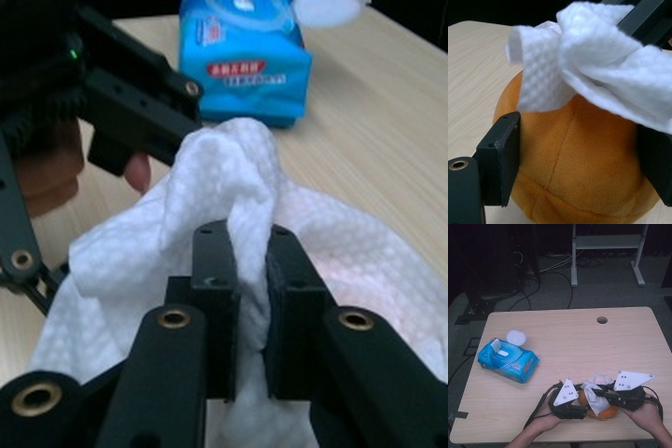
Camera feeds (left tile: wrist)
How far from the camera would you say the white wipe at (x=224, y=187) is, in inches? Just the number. 4.0
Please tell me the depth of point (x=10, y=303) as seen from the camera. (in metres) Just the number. 0.223
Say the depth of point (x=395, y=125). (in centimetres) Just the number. 40.9
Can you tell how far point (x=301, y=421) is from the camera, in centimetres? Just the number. 8.2
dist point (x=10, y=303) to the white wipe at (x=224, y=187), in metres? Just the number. 0.180
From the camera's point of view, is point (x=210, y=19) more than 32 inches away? No.
